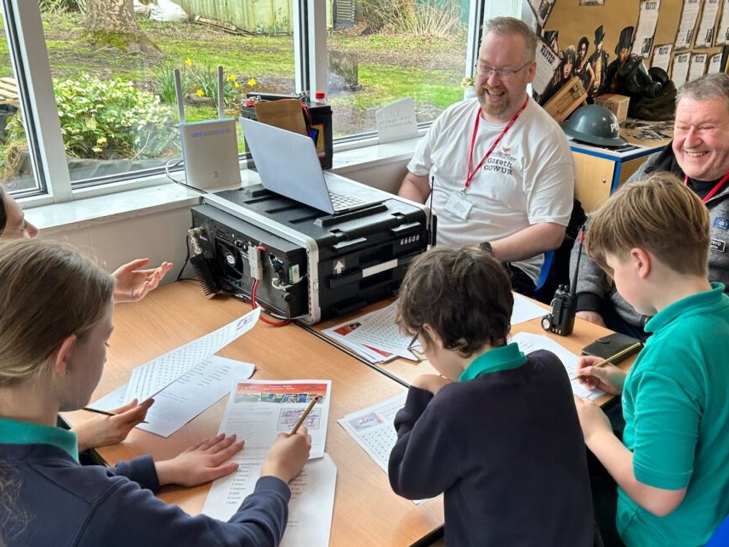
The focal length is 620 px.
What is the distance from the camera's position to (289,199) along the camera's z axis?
72.9 inches

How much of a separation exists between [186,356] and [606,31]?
291 cm

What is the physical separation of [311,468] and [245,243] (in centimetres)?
72

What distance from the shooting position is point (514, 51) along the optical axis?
229 centimetres

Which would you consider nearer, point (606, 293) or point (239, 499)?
point (239, 499)

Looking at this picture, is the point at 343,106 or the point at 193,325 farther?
the point at 343,106

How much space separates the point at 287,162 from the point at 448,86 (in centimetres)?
168

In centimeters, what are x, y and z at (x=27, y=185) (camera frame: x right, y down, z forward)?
(-103, -27, 191)

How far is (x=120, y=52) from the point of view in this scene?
1.99 meters

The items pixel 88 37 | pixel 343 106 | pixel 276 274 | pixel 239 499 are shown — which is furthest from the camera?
pixel 343 106

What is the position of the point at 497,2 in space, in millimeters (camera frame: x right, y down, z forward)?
(648, -1321, 3000)

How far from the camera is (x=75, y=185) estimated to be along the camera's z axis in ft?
6.54

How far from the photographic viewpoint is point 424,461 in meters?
0.95

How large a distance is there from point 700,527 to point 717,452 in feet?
0.54

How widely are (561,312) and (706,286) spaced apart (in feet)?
1.72

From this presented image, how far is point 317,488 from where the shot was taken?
1091 millimetres

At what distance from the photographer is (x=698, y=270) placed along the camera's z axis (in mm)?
1084

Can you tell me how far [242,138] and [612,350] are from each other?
1486 mm

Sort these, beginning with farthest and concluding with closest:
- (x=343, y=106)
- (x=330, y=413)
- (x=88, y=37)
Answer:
(x=343, y=106) > (x=88, y=37) > (x=330, y=413)

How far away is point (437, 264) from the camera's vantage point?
1006mm

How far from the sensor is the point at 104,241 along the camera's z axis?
1846mm

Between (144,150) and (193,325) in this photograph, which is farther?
(144,150)

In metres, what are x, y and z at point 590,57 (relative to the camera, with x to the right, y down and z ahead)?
(1.20, -1.15, 3.25)
